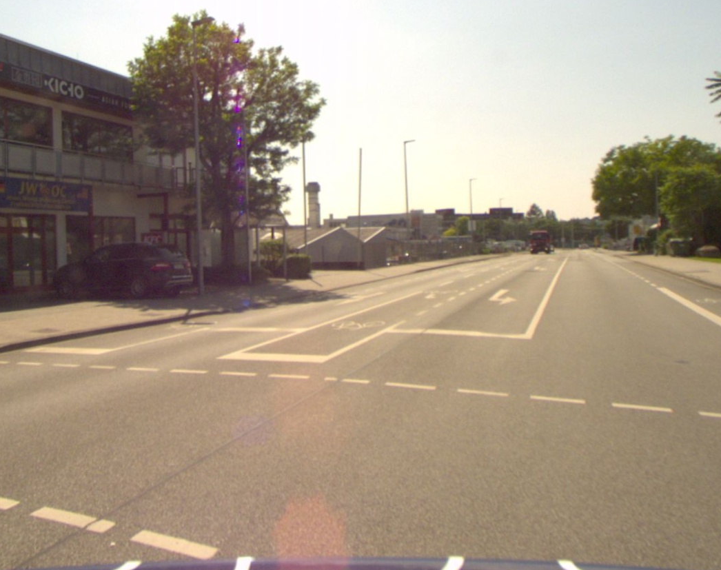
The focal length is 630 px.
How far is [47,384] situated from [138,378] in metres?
1.21

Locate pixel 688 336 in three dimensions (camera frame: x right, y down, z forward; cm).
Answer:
(512, 78, 1148)

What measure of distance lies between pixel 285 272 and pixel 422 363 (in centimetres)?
1829

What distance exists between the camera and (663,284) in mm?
23071

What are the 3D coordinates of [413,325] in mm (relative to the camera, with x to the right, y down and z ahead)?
(839, 746, 12421)

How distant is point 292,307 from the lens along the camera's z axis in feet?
56.1

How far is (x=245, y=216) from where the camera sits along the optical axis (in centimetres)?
2388

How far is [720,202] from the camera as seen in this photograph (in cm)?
5600

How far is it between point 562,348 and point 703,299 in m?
9.70

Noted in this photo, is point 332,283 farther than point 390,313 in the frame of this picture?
Yes

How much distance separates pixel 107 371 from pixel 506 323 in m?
7.49

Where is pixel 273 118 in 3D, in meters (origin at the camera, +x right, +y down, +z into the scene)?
(-3.66, -6.59, 24.31)

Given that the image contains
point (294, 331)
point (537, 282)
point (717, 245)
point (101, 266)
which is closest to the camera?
point (294, 331)

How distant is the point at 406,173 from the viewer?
157 feet

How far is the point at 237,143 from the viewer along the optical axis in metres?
26.5

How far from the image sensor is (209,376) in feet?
26.5

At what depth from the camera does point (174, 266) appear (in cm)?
1845

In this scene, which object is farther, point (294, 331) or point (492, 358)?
point (294, 331)

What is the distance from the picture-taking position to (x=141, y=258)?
18.1 meters

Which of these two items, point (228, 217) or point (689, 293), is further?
point (228, 217)

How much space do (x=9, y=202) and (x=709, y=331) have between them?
17.7m

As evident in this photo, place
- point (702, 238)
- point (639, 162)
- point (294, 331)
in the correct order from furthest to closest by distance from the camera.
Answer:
point (639, 162), point (702, 238), point (294, 331)

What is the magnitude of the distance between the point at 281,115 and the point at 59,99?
31.5ft
